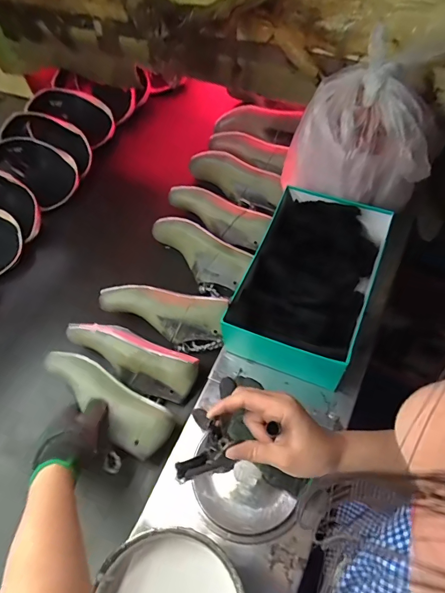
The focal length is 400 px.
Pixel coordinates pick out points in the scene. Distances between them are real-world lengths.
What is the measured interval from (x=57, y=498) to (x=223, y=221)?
565 mm

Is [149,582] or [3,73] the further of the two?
[3,73]

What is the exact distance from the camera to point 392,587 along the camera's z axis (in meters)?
0.284

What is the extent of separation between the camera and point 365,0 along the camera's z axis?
0.591m

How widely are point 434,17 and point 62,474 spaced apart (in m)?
0.782

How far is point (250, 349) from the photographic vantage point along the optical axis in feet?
2.047

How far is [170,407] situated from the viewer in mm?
667

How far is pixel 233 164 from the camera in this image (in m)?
0.868

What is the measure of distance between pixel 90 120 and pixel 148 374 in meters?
0.759

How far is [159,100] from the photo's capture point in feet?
3.591

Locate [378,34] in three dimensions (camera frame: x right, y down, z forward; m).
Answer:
(0.213, -0.356, 0.548)

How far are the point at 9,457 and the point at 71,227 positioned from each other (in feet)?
1.500

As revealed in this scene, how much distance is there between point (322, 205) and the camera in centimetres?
70.1

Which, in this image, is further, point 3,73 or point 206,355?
point 3,73

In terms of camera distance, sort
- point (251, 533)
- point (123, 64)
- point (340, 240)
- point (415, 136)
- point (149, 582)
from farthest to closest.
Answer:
1. point (123, 64)
2. point (340, 240)
3. point (415, 136)
4. point (251, 533)
5. point (149, 582)

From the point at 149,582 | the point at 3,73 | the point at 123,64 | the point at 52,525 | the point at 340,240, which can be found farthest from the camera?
the point at 3,73

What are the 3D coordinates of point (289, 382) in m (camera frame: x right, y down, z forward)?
(0.107, 0.138, 0.637)

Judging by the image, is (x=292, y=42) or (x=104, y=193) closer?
(x=292, y=42)

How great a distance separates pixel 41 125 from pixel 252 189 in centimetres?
53.4

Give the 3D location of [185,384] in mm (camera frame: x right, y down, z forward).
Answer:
(-59, 141, 636)

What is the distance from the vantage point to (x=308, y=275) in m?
0.655

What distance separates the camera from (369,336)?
0.673 meters

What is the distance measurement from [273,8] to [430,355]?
0.953 meters
